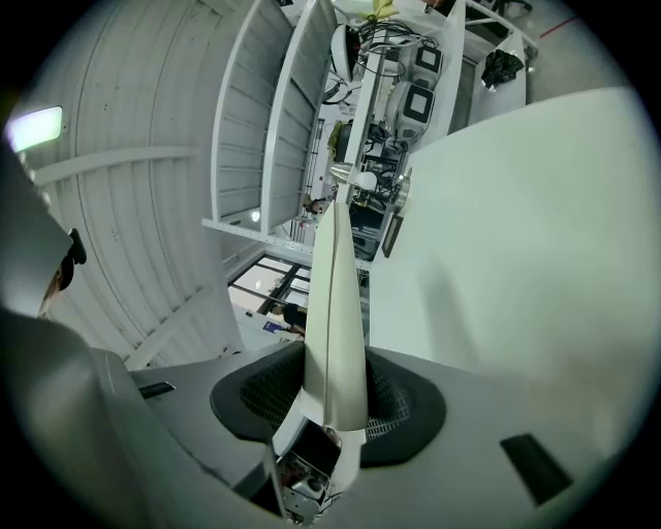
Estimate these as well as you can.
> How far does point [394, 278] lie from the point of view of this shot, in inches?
About 17.0 in.
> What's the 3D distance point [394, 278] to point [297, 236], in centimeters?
About 624.2 cm.
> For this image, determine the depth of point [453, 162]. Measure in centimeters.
About 21.9 cm.
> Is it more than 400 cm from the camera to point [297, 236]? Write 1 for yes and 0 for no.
1
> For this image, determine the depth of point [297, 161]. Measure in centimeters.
About 102.1 cm.
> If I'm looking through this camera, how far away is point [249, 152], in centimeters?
About 97.7 cm.
